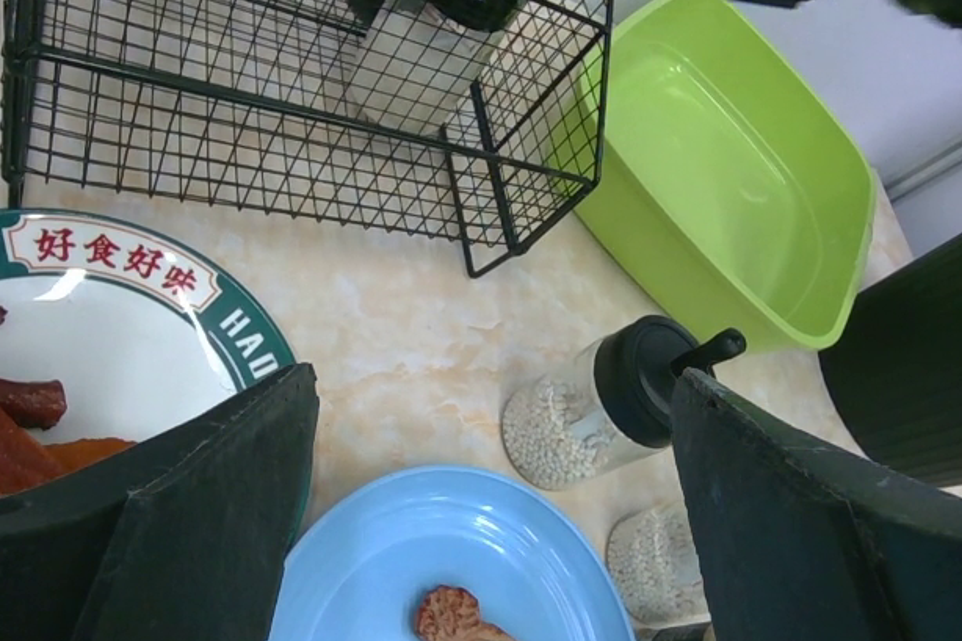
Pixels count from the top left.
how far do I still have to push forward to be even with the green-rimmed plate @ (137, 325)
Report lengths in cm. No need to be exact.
about 10 cm
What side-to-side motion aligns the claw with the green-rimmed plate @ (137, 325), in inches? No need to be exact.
6 in left
